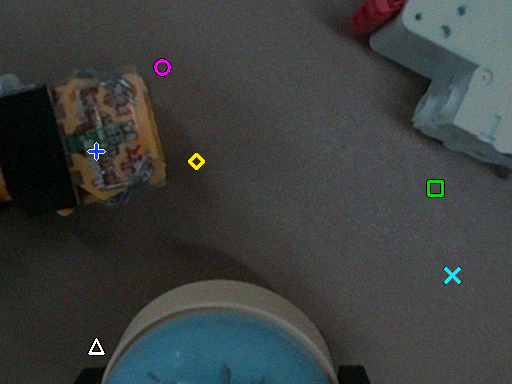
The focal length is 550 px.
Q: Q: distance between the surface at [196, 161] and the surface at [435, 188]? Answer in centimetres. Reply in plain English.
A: 7.6 centimeters or so.
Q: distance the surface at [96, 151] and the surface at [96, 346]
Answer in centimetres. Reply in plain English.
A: Roughly 6.8 centimeters.
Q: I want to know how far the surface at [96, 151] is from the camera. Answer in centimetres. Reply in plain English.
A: Its depth is about 14.2 centimeters.
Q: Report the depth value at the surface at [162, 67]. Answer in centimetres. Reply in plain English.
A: 16.7 centimeters or so.
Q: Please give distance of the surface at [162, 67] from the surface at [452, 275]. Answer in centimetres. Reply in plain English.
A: It's about 11.3 centimeters.
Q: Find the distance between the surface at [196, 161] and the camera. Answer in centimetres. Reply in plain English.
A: About 17.0 centimeters.
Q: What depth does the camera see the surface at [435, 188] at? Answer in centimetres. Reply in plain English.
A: Estimated at 17.4 centimeters.
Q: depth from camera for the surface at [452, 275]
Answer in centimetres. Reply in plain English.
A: The camera is 17.6 centimeters from the surface at [452, 275].
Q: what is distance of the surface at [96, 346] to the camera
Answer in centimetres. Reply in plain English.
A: About 17.4 centimeters.
